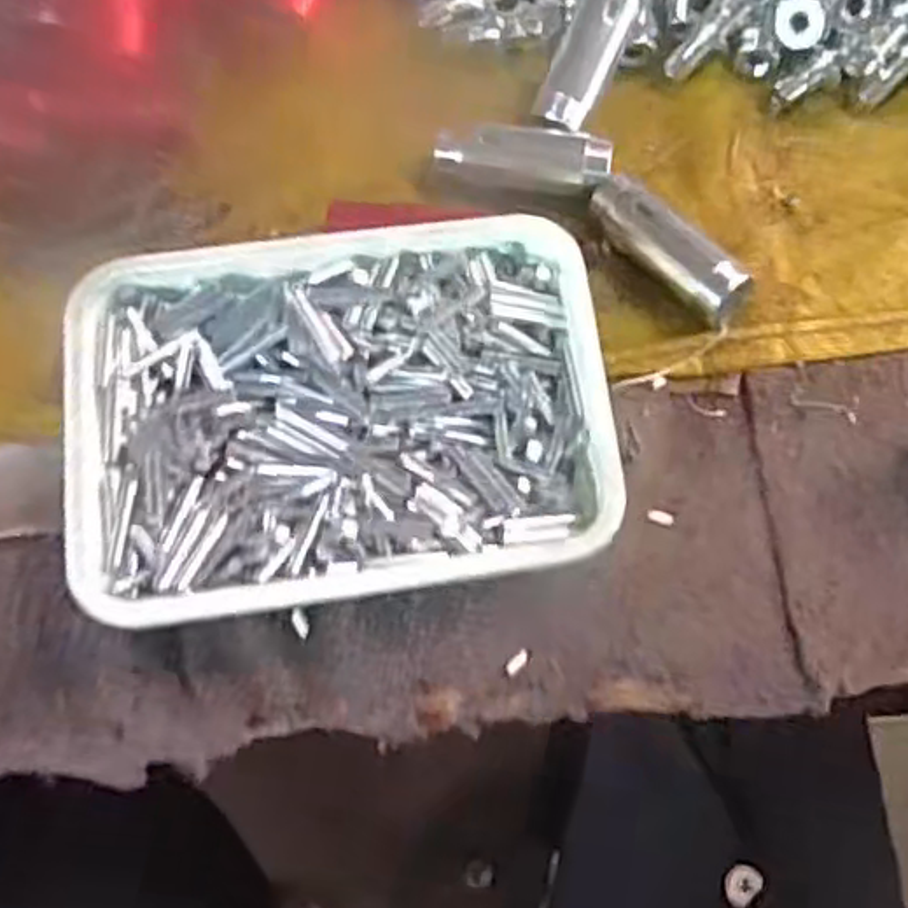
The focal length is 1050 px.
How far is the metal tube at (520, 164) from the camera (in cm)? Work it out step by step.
Edge pixels: (430, 154), (612, 166)
True size ≈ 7.3 cm
Size in the image = √((612 − 430)² + (166 − 154)²) = 182 px
Distance = focal length × true size ÷ size in the image = 1050 × 7.3 ÷ 182 = 42.1 cm
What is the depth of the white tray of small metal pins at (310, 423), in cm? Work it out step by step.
Edge pixels: (61, 452), (609, 384)
True size ≈ 19.2 cm
Size in the image = √((609 − 61)² + (452 − 384)²) = 552 px
Distance = focal length × true size ÷ size in the image = 1050 × 19.2 ÷ 552 = 36.5 cm
